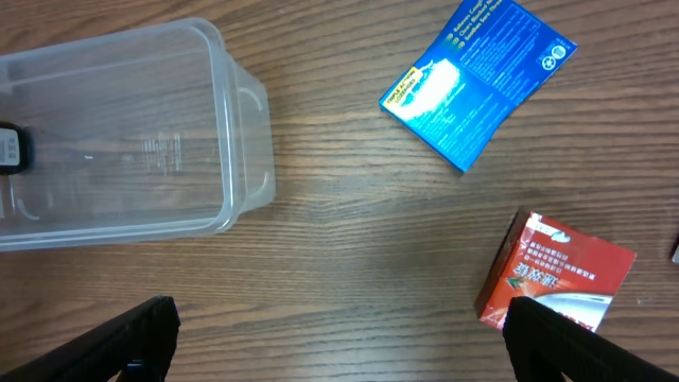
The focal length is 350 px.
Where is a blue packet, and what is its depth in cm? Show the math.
Location: (499, 52)
Edges: (435, 39), (516, 107)
Span in the image = √((516 - 435)² + (107 - 39)²) = 106 px
Physical span ≈ 7.3 cm
Distance from the camera = focal length · physical span / span in the image = 350 · 7.3 / 106 = 24.1 cm
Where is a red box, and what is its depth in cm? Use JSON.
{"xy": [559, 266], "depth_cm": 22.8}
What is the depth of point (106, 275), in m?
0.344
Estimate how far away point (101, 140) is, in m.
0.338
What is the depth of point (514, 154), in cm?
26.4
